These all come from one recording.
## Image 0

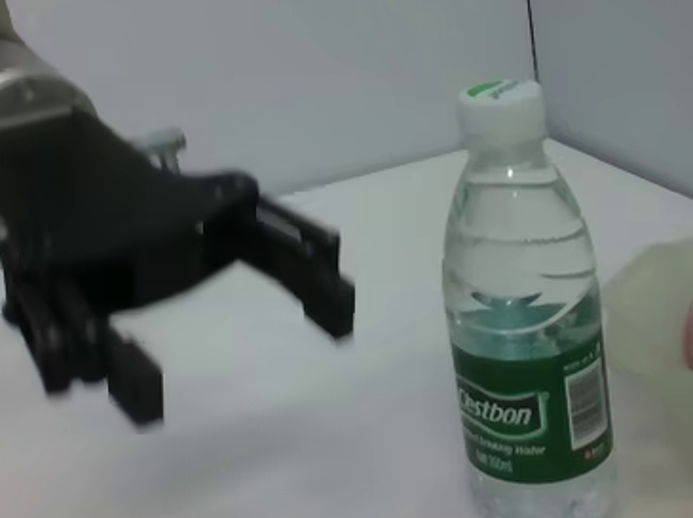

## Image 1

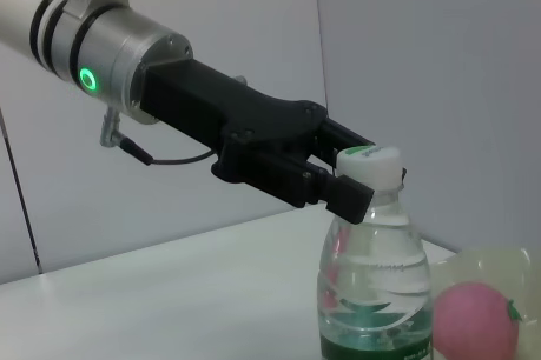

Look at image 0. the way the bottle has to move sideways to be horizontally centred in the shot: left.
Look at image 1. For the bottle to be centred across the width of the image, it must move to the left.
